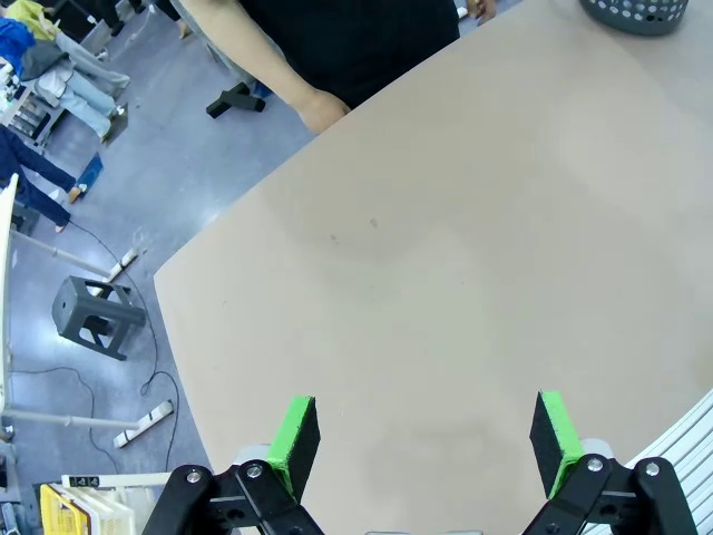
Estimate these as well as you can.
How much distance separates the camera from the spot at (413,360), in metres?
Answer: Approx. 0.435 m.
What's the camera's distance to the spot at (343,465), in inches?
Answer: Approx. 16.9 in.
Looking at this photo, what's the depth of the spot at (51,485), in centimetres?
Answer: Approx. 103.9 cm.
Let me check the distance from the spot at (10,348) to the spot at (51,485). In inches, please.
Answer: Approx. 101.5 in.
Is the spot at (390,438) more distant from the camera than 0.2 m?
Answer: Yep.
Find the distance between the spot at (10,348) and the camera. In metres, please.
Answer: Approx. 2.653 m.
